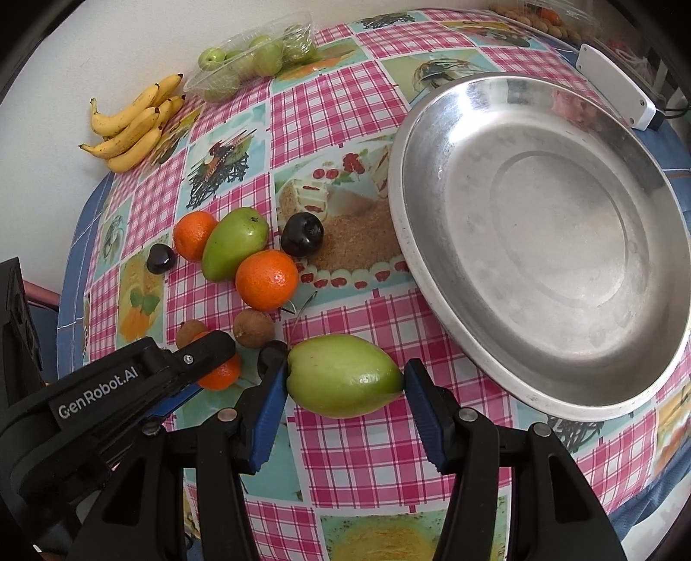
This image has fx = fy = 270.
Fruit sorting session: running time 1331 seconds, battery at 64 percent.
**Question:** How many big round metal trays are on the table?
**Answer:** There is one big round metal tray.

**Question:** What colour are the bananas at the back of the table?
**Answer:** The bananas are yellow.

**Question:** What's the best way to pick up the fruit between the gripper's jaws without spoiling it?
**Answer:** Hold it gently around the middle with just enough pressure to keep it from slipping, so it doesn't bruise.

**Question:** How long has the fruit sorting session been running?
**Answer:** 1331 seconds.

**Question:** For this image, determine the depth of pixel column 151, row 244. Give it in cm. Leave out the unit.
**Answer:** 24

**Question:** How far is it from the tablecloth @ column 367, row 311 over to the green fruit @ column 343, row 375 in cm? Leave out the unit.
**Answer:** 6

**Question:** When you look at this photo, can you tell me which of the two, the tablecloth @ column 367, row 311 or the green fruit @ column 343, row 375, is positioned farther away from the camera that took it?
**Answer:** tablecloth

